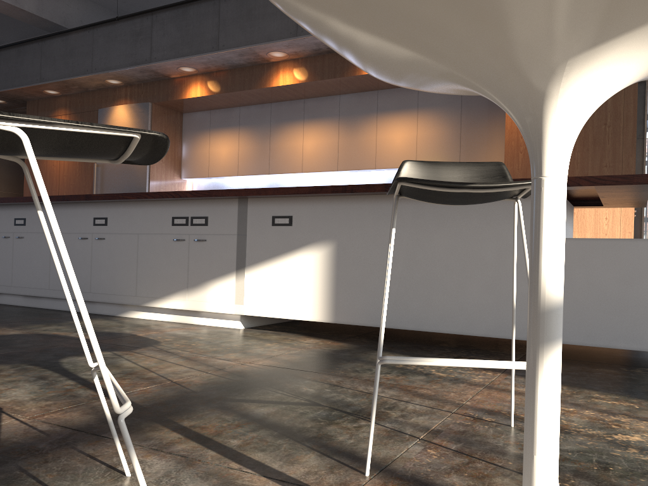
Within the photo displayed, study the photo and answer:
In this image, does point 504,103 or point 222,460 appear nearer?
point 504,103

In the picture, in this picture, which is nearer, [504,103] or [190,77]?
[504,103]

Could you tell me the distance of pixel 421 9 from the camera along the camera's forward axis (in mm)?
739

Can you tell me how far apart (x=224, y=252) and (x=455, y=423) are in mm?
2523

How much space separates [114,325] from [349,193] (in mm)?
1927

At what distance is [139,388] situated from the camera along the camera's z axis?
6.98 feet

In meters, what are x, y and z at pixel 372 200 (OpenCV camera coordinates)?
(0.15, -0.33, 3.43)

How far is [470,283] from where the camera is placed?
3143 millimetres

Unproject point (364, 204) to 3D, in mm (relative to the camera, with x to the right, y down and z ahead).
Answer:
(104, -311, 3451)

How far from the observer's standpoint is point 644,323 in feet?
9.02

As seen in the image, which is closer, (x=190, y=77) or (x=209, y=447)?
(x=209, y=447)

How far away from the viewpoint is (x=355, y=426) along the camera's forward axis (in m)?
1.73

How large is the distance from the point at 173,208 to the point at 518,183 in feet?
10.9

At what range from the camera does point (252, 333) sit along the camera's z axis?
3.71 metres

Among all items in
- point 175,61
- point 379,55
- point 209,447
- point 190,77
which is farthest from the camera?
point 190,77

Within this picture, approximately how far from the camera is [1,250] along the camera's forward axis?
201 inches

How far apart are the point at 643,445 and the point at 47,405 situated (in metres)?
1.87

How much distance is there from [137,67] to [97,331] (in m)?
4.16

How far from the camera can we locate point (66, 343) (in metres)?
3.08

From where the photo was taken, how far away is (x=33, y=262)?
4887 mm

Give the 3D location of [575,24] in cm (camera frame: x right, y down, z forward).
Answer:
(28, -29, 70)

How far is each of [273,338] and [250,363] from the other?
848mm

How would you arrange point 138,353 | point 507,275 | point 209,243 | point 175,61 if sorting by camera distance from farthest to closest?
point 175,61
point 209,243
point 507,275
point 138,353
